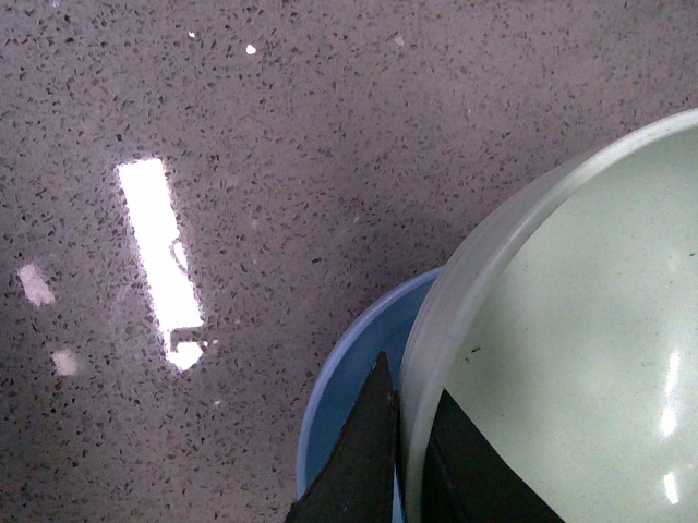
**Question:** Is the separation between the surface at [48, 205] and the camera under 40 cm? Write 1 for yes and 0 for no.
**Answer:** 1

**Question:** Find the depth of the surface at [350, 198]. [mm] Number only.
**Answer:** 186

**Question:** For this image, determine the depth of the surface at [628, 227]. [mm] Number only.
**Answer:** 121

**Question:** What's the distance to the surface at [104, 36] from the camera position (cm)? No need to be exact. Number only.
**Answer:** 17

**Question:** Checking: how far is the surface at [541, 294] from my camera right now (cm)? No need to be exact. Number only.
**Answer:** 12

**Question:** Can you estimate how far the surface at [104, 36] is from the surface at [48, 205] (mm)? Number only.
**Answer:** 68

